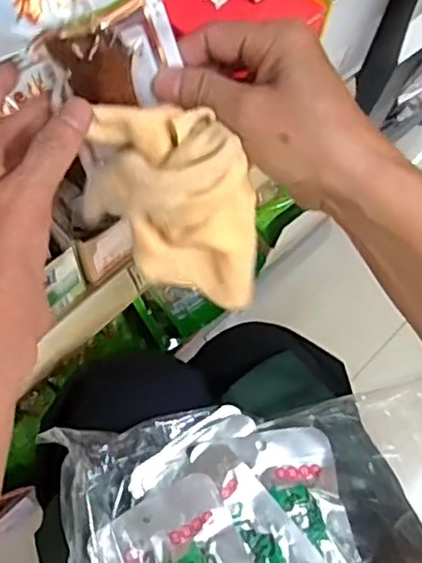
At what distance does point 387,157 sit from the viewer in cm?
33.5

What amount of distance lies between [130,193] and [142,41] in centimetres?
8.5

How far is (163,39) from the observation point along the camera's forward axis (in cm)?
35.7

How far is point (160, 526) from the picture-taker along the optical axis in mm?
404

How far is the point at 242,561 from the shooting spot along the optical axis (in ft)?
1.28

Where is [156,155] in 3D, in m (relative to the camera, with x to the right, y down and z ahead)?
(-0.032, -0.071, 0.356)

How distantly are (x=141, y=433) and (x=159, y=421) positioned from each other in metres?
0.01

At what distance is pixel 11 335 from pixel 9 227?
0.05m

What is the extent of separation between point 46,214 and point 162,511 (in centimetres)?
20.6

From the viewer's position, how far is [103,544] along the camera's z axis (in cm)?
40.7

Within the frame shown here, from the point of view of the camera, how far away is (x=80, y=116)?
1.081 feet

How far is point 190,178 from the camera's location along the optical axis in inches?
13.06

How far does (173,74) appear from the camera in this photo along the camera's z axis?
1.202 ft

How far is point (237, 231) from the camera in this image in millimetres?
368

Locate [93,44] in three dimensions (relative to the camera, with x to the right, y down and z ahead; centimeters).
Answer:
(-6.5, -12.9, 34.1)

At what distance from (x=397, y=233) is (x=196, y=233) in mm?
107

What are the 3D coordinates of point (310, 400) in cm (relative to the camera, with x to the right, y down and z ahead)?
(7.1, 8.6, 48.5)
